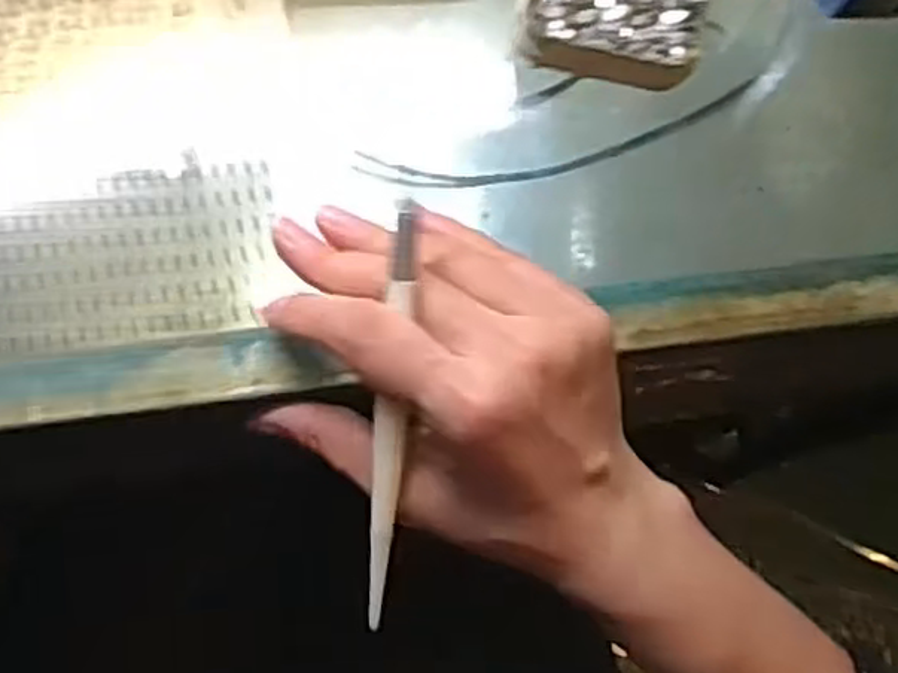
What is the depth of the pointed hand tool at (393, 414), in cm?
31.0
